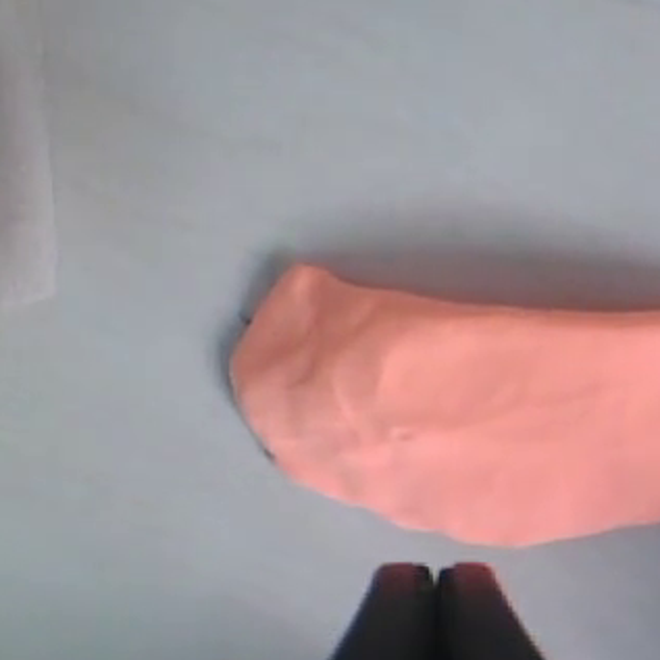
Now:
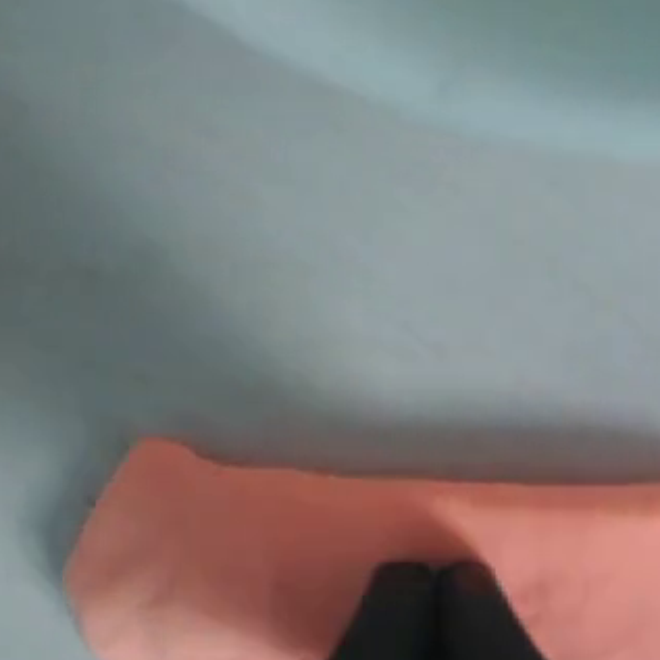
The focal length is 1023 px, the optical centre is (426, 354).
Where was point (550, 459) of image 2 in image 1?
[597, 287]
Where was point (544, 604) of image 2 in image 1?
[589, 388]
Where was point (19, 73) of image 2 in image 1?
out of view
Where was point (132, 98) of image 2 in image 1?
[298, 4]
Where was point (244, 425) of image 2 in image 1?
[366, 258]
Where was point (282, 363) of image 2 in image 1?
[398, 210]
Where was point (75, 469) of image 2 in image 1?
[234, 289]
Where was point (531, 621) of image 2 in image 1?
[580, 401]
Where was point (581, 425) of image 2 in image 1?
[622, 262]
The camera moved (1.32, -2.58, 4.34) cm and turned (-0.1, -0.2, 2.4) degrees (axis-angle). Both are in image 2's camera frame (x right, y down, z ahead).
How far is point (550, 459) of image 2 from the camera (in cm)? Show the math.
In image 1: (597, 287)
Lens distortion: small
Without the rotation = (597, 287) rotated by (0.1, 0.2, -2.4) degrees = (598, 278)
Shift in y = 278 - 459 = -181 px
Pixels from centre = 278 - 354 = -76 px
Depth = (focal length * move down - pixels from centre * move ahead) / shift = (1023 * (-2.58) - (-76) * 4.34) / (-181) = (-2639.34 - (-329.84)) / (-181) = -2309.5 / (-181) = 12.8 cm
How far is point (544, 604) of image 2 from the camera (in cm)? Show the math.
In image 1: (589, 388)
Lens distortion: small
Without the rotation = (589, 388) rotated by (0.1, 0.2, -2.4) degrees = (594, 379)
Shift in y = 379 - 604 = -225 px
Pixels from centre = 379 - 354 = 25 px
Depth = (focal length * move down - pixels from centre * move ahead) / shift = (1023 * (-2.58) - 25 * 4.34) / (-225) = (-2639.34 - 108.5) / (-225) = -2747.84 / (-225) = 12.2 cm
